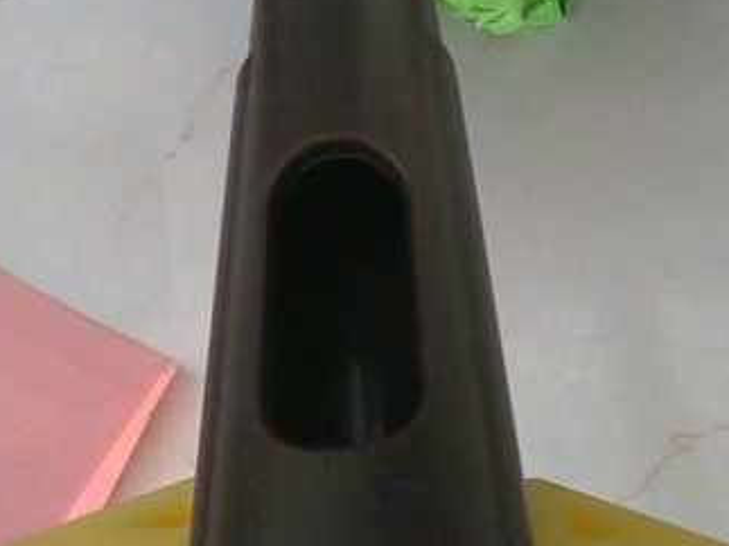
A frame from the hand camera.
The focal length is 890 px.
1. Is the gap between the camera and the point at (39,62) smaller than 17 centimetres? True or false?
false
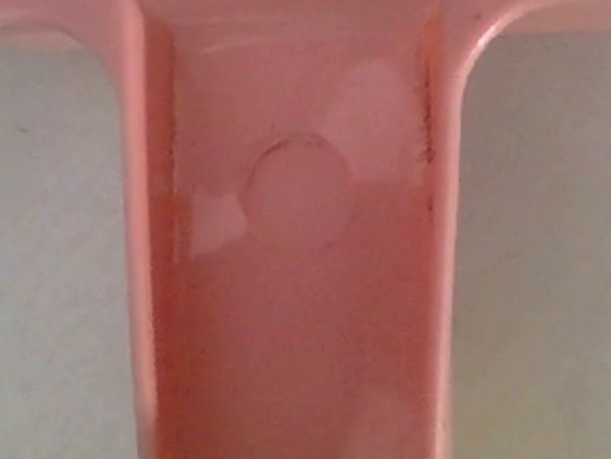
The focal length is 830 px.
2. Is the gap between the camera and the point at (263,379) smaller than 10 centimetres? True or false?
true
